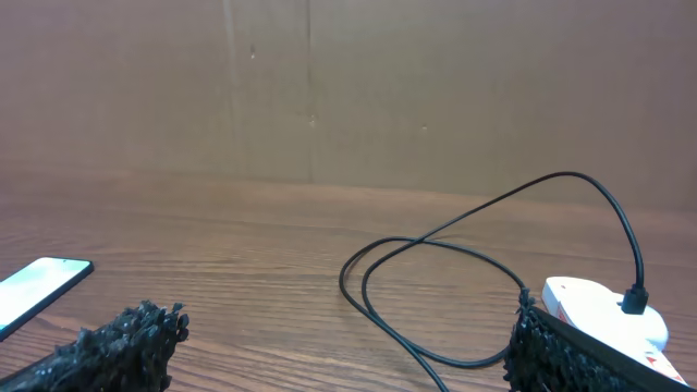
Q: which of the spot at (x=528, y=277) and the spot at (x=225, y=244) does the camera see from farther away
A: spot at (x=225, y=244)
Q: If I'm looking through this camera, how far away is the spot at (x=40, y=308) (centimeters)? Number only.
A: 35.5
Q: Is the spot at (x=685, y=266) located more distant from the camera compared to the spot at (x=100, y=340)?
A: Yes
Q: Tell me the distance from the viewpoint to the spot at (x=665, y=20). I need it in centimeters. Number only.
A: 46.7
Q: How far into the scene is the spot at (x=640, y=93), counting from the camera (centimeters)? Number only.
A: 50.3
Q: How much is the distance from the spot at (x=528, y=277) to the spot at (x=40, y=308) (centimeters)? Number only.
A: 52.3
